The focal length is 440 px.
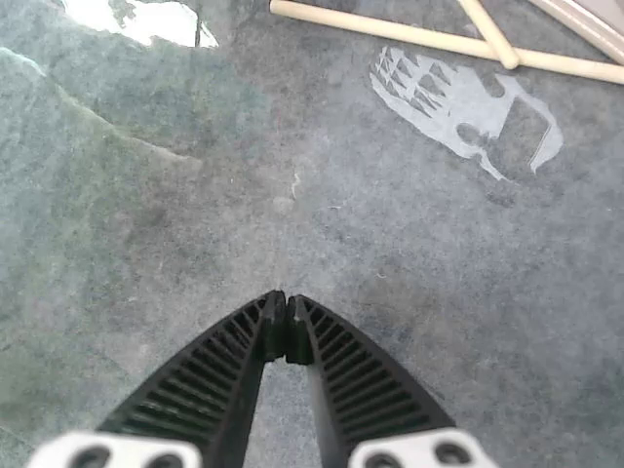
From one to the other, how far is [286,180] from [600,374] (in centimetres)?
12.6

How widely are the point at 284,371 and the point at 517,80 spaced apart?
0.138 meters

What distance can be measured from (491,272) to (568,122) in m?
0.062

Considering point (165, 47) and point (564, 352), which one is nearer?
point (564, 352)

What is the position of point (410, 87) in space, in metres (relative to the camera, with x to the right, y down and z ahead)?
(0.040, -0.055, 0.172)

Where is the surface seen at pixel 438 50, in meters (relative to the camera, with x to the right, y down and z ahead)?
(0.051, -0.070, 0.173)

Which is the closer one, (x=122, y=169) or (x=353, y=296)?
(x=353, y=296)

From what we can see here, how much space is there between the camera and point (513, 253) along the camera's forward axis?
0.156 metres

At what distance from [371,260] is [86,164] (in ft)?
0.404

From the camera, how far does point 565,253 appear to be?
15.3 cm

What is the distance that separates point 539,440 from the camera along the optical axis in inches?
5.66

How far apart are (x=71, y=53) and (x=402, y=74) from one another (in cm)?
14.3

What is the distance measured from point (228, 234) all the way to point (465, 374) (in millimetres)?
98

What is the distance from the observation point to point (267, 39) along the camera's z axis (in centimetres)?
18.4

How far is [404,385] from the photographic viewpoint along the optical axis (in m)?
0.092

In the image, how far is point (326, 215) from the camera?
0.547 feet

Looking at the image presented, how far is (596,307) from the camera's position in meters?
0.149

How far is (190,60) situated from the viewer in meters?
0.187

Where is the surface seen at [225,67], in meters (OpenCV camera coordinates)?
(-0.034, -0.067, 0.184)

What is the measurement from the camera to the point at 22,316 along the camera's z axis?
175 millimetres

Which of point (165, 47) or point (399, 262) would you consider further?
point (165, 47)
